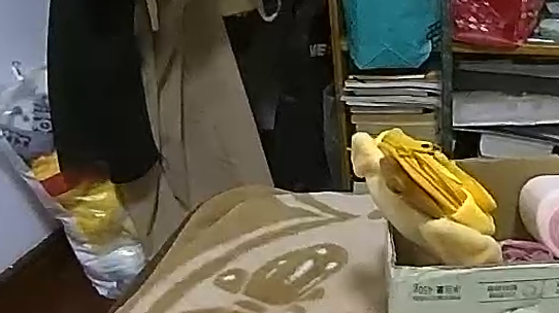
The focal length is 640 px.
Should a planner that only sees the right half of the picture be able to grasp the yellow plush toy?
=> yes
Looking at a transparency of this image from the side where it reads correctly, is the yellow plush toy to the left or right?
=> right
